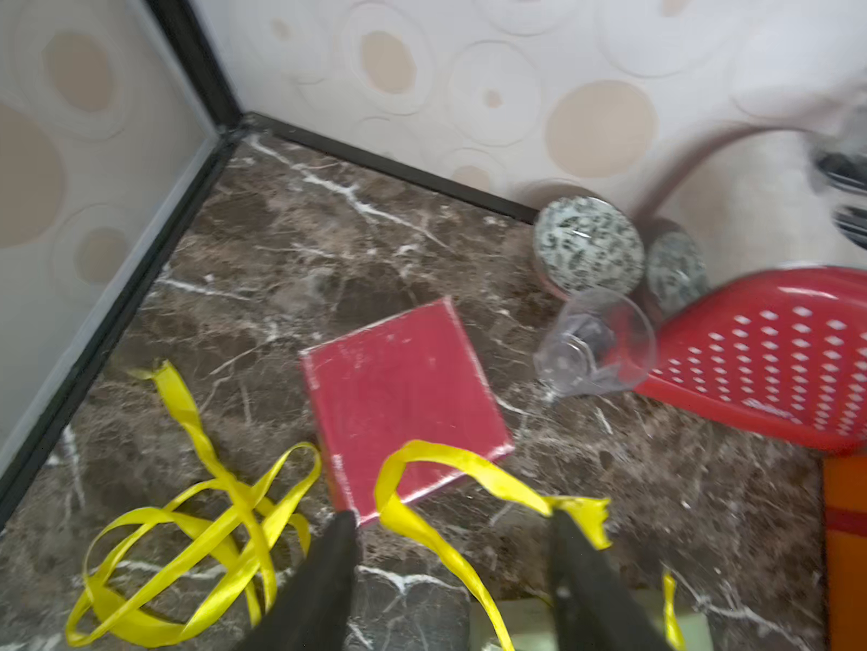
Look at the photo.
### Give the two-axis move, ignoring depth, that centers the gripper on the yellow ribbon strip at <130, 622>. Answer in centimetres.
Roughly 24.0 cm left and 22.2 cm down.

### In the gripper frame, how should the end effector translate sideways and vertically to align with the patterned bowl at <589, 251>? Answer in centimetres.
The gripper should go 16.1 cm right and 3.1 cm down.

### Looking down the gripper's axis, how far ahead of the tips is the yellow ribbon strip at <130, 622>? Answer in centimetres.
8.7 cm or so.

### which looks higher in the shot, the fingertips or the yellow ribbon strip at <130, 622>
In the shot, the fingertips appear higher than the yellow ribbon strip at <130, 622>.

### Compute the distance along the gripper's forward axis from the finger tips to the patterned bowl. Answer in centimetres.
Roughly 34.6 cm ahead of the tips.

